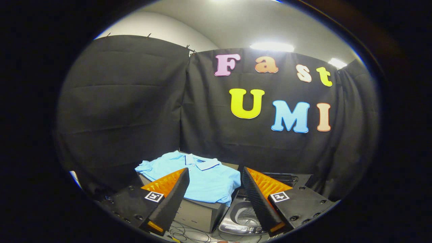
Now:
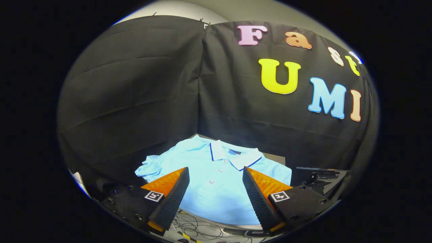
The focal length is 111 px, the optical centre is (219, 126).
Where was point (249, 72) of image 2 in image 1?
[221, 101]
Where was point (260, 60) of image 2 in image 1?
[230, 91]
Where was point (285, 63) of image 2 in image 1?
[251, 91]
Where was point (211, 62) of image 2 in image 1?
[191, 93]
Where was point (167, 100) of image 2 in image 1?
[155, 124]
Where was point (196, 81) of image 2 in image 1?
[178, 110]
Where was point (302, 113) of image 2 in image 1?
[267, 133]
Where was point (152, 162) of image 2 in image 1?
[146, 164]
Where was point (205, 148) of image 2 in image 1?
[181, 158]
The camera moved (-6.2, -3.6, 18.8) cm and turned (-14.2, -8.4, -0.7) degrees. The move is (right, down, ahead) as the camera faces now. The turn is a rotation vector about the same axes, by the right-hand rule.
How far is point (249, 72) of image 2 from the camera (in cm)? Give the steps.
Same point in image 1: (221, 101)
Lens distortion: too large to triangulate
Depth by eye ≈ 72.1 cm
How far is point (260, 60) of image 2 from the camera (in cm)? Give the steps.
Same point in image 1: (230, 91)
Lens distortion: too large to triangulate
Depth by eye ≈ 66.4 cm
